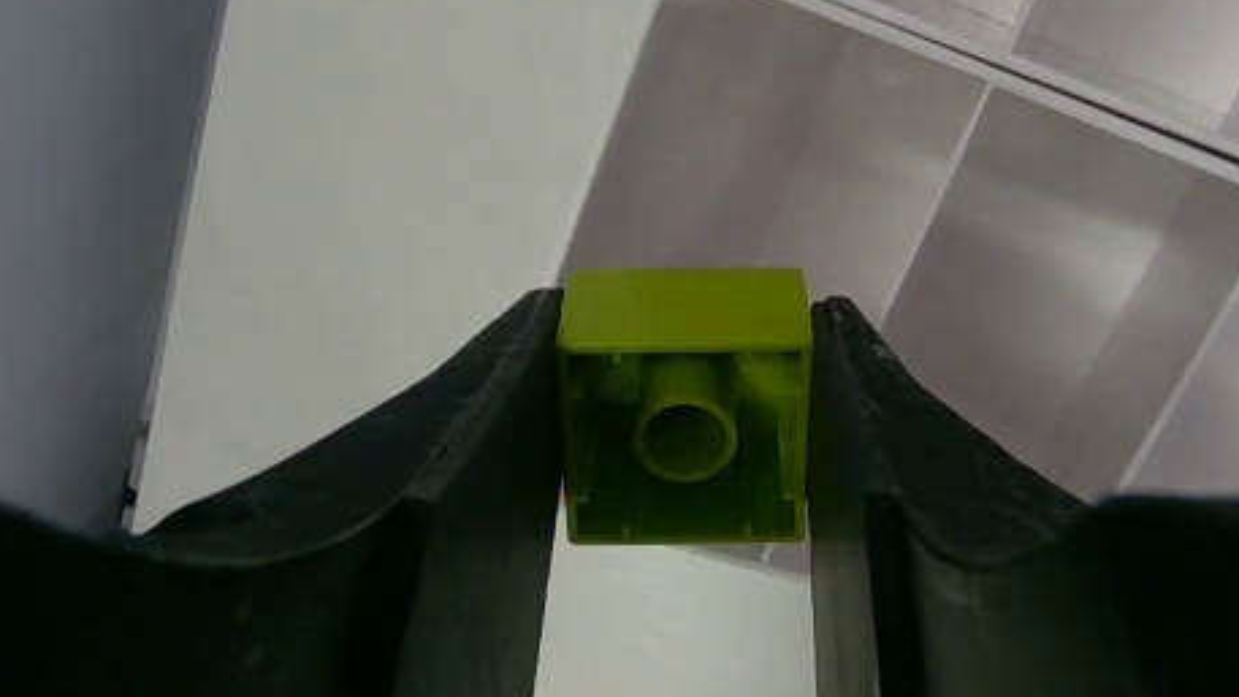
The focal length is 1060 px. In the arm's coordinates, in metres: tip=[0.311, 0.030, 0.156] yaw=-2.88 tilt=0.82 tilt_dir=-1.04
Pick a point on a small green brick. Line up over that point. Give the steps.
Small green brick: pixel (684, 364)
Going straight down, the gripper lands at: (679, 318)
Error right in the picture ≈ 0.006 m
Error up in the picture ≈ -0.002 m
Picture right, in the arm's axes = (cos(yaw), sin(yaw)) = (cos(-2.88), sin(-2.88)) = (-0.966, -0.259)
Picture up, in the arm's axes = (-sin(yaw), cos(yaw)) = (0.259, -0.966)
Move = error right × picture right + error up × picture up = 0.006 × (-0.966, -0.259) + (-0.002) × (0.259, -0.966) = (-0.006, 0.000) m
New position = tip + move = (0.311, 0.030) + (-0.006, 0.000) = (0.305, 0.030) m
Distance to move = √((-0.006)² + 0.000²) = 0.006 m
Already lined up (within 0.02 m)? 0.006 < 0.02, so yes
